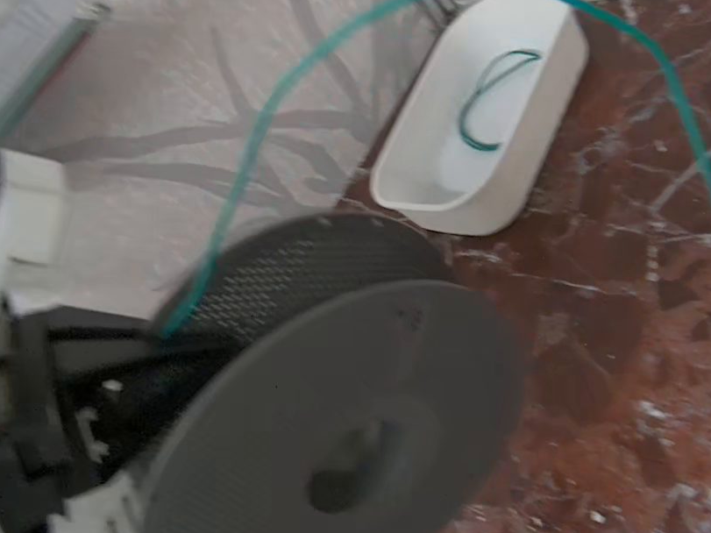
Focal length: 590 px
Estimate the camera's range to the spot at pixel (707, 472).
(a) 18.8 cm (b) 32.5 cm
(b) 32.5 cm

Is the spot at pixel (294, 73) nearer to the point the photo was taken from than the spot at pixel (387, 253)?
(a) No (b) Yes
(a) No

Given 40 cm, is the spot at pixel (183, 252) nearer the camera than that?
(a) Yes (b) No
(b) No

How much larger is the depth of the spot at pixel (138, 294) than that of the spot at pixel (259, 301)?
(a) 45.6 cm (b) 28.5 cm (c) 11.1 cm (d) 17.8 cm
(a) 45.6 cm

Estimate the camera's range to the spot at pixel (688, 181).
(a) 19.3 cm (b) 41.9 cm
(b) 41.9 cm

